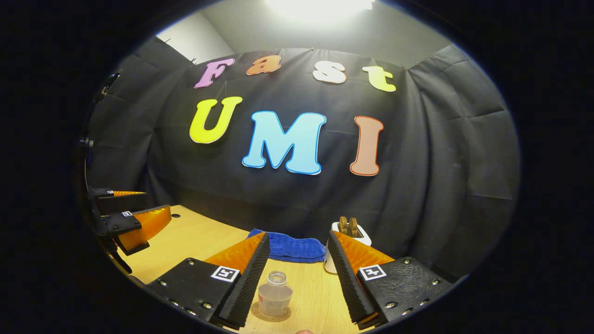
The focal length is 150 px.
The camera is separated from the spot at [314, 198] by 0.55 m.
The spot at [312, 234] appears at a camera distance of 0.55 m.
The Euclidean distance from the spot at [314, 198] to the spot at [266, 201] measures 0.19 m.
